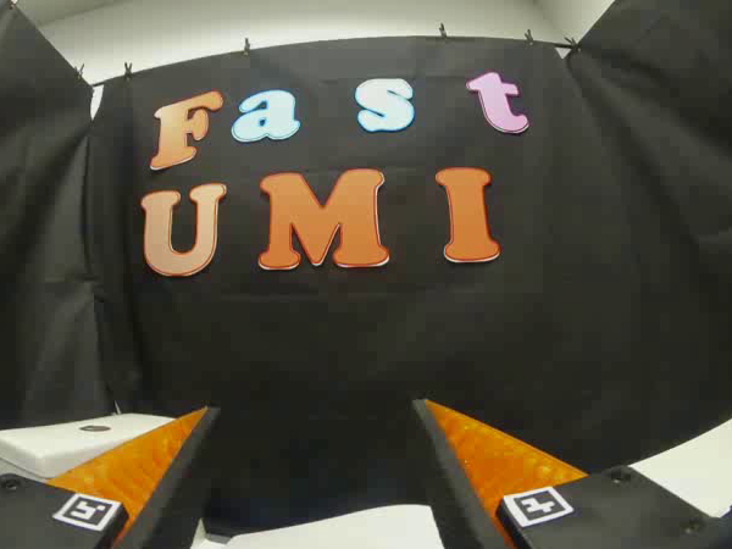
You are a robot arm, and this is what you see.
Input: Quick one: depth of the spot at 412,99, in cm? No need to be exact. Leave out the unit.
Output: 129
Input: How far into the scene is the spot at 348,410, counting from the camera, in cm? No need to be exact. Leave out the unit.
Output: 105
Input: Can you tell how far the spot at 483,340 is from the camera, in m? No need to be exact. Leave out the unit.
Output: 1.09
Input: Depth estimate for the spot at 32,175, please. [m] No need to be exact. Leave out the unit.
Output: 0.94
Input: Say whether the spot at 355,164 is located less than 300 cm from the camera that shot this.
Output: yes
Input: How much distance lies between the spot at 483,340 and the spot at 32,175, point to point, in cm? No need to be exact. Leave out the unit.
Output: 155
